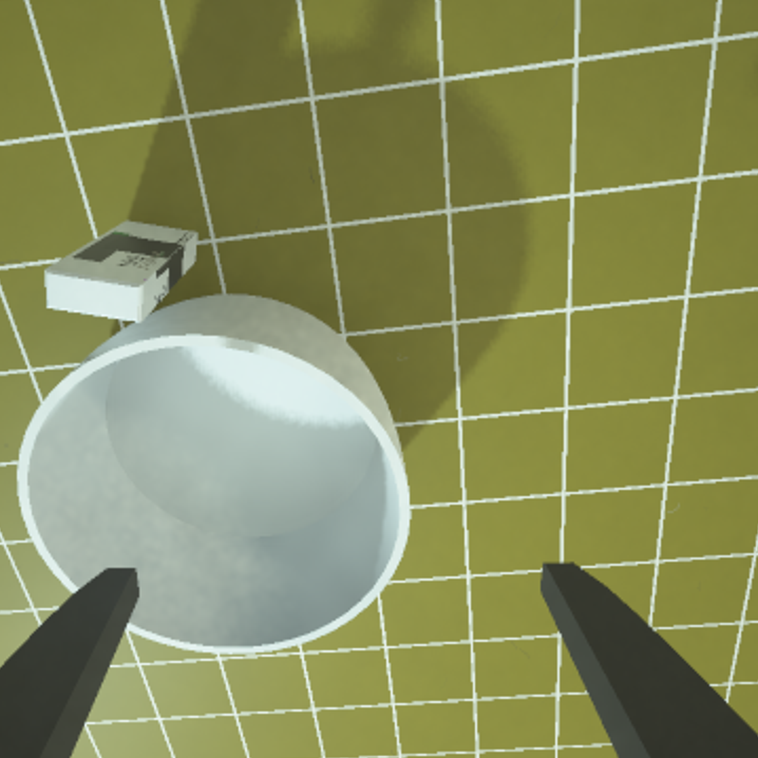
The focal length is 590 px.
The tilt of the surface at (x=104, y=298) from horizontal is 0°.
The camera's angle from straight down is 27°.
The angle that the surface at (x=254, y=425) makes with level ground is 0°.
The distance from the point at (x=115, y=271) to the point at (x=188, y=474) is 4.4 inches.
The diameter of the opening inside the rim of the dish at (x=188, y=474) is 4.6 inches.
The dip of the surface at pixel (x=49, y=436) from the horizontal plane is 89°.
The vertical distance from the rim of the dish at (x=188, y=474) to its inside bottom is 2.0 inches.
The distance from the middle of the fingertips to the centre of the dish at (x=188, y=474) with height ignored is 1.6 inches.
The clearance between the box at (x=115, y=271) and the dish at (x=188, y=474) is 0.3 inches.
